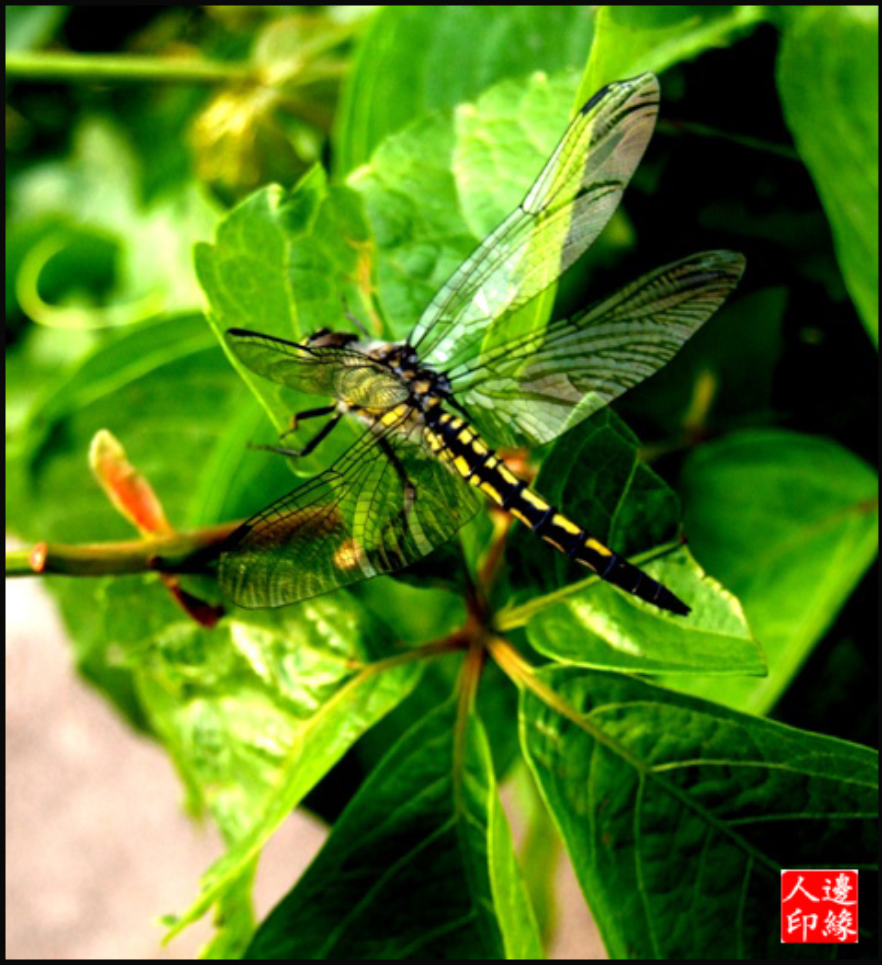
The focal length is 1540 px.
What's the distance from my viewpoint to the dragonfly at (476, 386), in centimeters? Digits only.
15.9

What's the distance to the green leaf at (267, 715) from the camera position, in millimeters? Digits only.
151

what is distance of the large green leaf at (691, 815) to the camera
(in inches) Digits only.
5.5

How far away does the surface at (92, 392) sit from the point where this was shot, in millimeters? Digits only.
183

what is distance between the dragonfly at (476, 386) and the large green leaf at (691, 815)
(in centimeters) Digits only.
4.8

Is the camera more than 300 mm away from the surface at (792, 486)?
no

